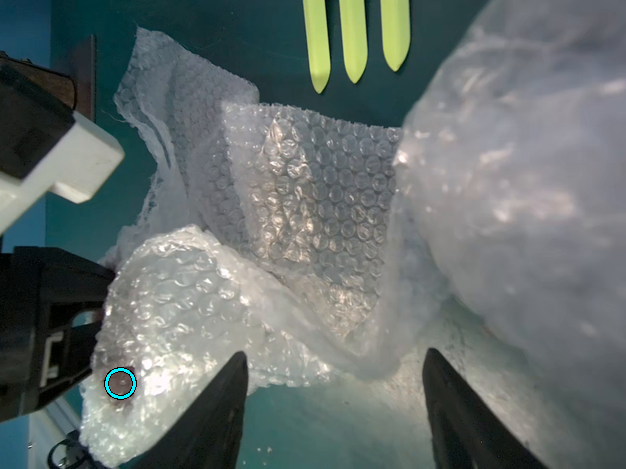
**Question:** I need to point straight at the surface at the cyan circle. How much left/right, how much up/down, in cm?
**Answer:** 11.7 centimeters left, 5.2 centimeters down.

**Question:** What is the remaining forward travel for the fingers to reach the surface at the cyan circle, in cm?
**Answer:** 3.2 centimeters.

